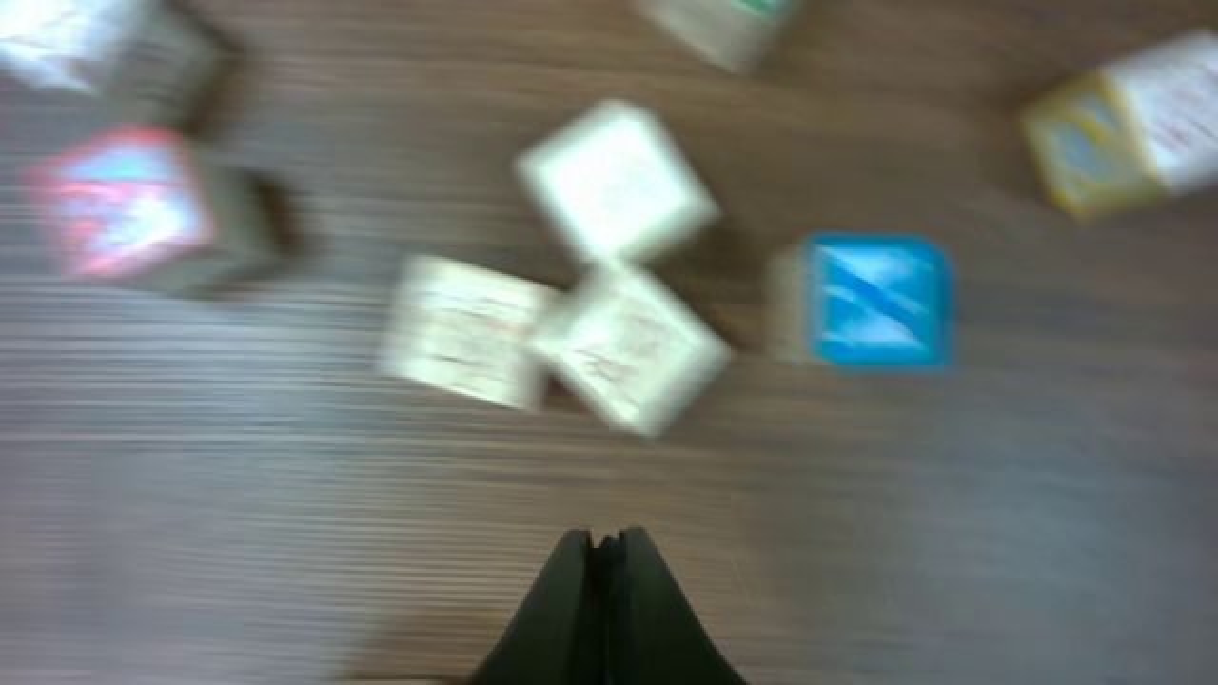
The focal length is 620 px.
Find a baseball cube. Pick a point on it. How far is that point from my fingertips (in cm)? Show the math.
Where the fingertips would meet: pixel (603, 562), depth ≈ 9.5 cm
Baseball cube: pixel (149, 210), depth ≈ 14.6 cm
Forward = object depth - fingertip depth = 14.6 - 9.5 = 5.1 cm
Right of the fingertips ≈ -10.9 cm
Down from the fingertips ≈ -6.6 cm
Distance = sqrt(forward^2 + right^2 + down^2) = sqrt(5.1^2 + (-10.9)^2 + (-6.6)^2) = 13.7 cm
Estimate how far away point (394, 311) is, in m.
0.173
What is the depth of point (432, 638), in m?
0.170
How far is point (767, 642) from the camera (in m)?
0.172
